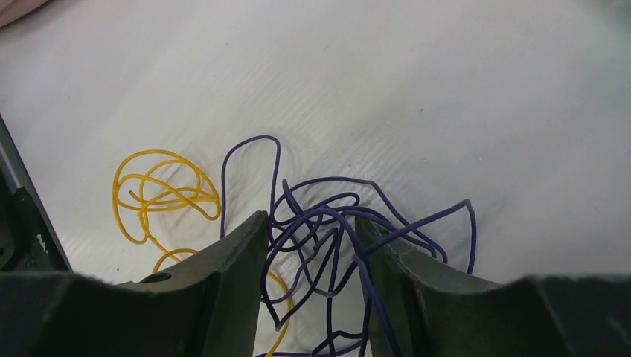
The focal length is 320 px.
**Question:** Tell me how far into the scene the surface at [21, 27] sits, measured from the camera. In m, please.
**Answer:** Approx. 0.288 m

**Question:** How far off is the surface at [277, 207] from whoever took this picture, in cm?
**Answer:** Approx. 17.1 cm

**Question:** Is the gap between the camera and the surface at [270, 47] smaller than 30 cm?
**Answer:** Yes

